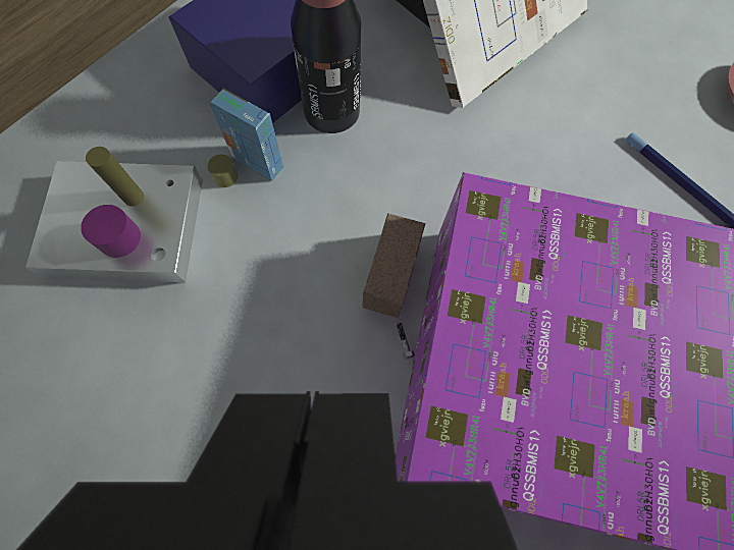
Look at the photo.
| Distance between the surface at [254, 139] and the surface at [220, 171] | 1.7 inches |
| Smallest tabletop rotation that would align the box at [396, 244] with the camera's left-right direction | 74° |
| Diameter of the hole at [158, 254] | 0.4 inches |
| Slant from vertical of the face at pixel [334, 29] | 20° |
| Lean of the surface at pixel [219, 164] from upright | 90° |
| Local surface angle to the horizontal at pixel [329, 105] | 90° |
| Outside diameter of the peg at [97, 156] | 0.5 inches |
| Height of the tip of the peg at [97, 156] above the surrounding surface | 1.8 inches |
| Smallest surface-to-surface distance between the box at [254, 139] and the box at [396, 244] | 3.5 inches |
